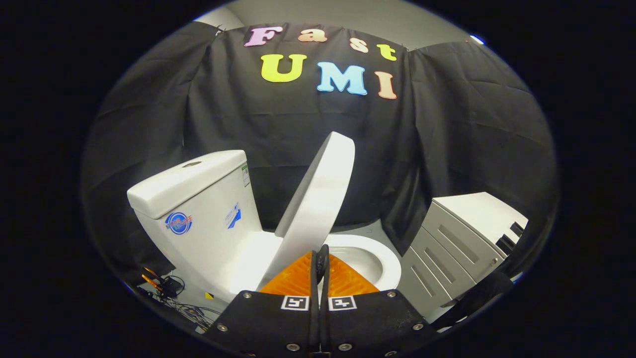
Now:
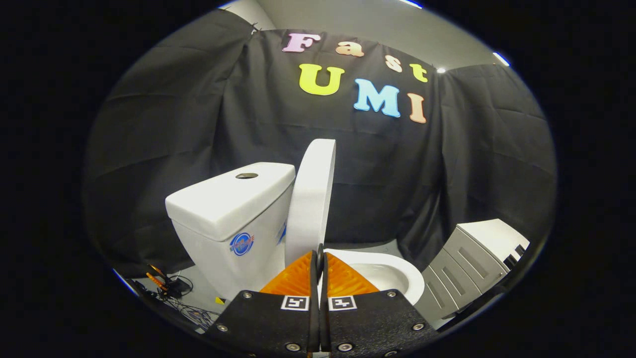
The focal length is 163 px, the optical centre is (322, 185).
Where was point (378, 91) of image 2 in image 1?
[342, 72]
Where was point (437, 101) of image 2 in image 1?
[408, 78]
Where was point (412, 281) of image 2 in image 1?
[386, 264]
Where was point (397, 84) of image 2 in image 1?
[362, 63]
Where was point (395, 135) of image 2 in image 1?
[363, 112]
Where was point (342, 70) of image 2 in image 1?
[304, 56]
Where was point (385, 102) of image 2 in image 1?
[350, 82]
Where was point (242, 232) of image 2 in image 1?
[176, 212]
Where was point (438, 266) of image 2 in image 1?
[420, 247]
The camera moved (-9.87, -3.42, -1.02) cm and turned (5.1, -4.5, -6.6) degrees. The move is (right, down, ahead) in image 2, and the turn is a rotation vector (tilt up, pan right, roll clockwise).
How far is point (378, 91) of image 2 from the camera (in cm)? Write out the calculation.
Same point in image 1: (342, 72)
Lens distortion: too large to triangulate
Depth by eye: about 101.9 cm
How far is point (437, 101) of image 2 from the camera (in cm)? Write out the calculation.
Same point in image 1: (408, 78)
Lens distortion: too large to triangulate
Depth by eye: about 104.6 cm
